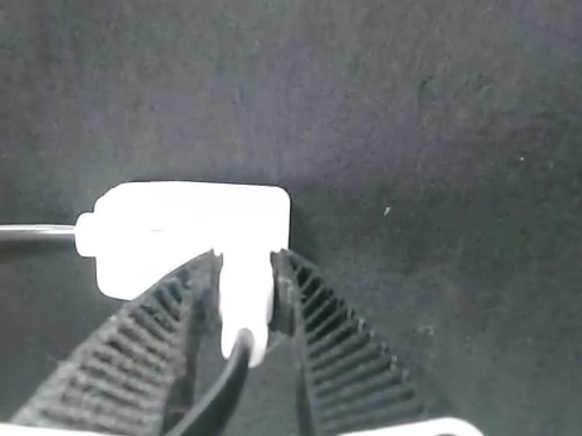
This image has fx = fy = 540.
Quick one: the spot at (316, 328) nearer the lens than the white socket block at (190, 229)? Answer: yes
Quick one: the small white plug at (246, 300) nearer the lens than the spot at (532, 306)? Answer: yes
Quick one: the spot at (11, 318) nearer the lens than the spot at (272, 32)? Answer: no
